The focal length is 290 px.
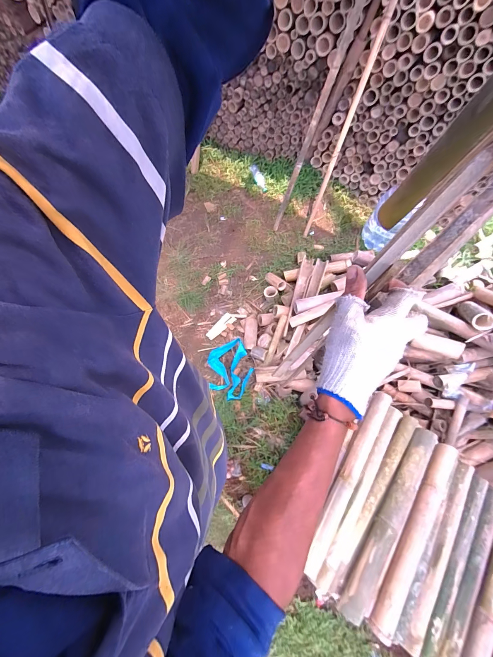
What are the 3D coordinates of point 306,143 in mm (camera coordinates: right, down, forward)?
(310, -1013, 1581)

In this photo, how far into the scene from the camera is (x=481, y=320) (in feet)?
4.50

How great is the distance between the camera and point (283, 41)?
1505 mm

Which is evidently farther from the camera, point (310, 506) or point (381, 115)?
point (381, 115)

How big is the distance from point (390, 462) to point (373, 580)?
1.286 feet

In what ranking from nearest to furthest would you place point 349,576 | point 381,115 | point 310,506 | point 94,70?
point 94,70
point 310,506
point 349,576
point 381,115

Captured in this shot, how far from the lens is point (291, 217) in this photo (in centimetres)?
199.9

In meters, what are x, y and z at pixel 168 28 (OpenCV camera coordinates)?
(-0.045, -0.167, 0.153)

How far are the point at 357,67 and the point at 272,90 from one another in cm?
47.9

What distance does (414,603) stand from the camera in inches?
42.72

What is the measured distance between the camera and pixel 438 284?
1718 millimetres

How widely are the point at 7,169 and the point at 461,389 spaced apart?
171.7cm

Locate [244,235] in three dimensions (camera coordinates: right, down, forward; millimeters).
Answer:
(-36, -640, 1952)

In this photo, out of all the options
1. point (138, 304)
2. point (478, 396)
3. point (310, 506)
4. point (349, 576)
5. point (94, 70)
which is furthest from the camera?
point (478, 396)

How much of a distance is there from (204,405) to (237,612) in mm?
251

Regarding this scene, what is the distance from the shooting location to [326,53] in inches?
57.75

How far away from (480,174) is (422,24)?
173.1cm

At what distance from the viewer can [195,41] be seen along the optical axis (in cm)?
16.2

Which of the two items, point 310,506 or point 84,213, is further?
point 310,506

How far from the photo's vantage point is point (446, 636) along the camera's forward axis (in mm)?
1144

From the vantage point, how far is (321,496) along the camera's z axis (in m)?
0.30

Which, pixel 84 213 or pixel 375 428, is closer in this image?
pixel 84 213

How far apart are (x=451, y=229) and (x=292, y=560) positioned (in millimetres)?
454
